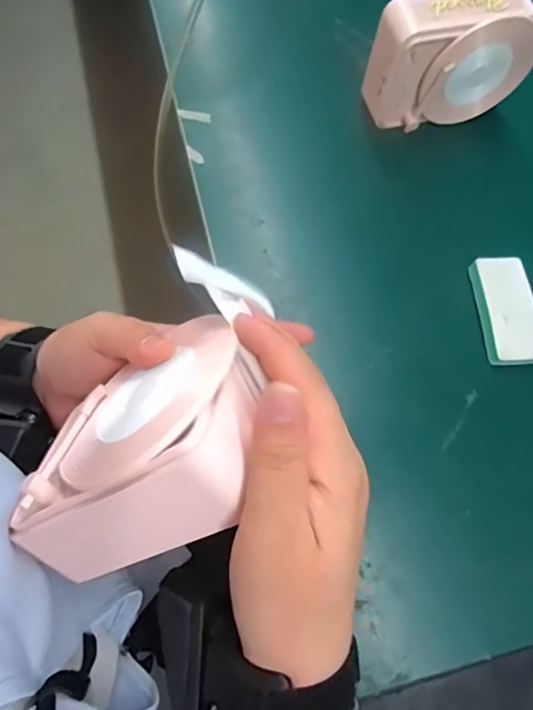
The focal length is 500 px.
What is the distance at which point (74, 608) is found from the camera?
24.6 centimetres

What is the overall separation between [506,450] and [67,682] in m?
0.319

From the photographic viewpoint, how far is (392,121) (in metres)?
0.475

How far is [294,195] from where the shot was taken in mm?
453

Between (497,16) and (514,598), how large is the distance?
43.2cm

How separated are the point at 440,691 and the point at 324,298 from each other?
28.6cm

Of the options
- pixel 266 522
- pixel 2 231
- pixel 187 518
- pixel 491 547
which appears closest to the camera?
pixel 266 522

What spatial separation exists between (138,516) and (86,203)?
4.690ft

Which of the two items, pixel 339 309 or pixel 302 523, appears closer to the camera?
pixel 302 523

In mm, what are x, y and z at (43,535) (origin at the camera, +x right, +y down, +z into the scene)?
(-100, 81, 224)

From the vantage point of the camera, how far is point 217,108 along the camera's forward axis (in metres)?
0.491

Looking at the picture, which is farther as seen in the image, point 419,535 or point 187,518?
point 419,535

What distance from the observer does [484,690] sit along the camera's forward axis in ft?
1.025

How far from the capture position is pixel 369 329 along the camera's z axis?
1.341ft

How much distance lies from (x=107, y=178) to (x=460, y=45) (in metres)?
1.388

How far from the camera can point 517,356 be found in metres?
0.389

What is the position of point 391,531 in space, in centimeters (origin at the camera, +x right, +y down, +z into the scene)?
(8.7, 12.3, 34.8)

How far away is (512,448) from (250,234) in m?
0.271

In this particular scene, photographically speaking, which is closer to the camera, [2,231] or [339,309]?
[339,309]

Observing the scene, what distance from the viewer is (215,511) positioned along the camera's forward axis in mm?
202

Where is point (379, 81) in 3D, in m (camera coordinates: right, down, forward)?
(0.099, -0.239, 0.445)

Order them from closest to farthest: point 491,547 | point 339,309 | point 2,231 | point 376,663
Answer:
point 376,663, point 491,547, point 339,309, point 2,231

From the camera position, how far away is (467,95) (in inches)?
18.06
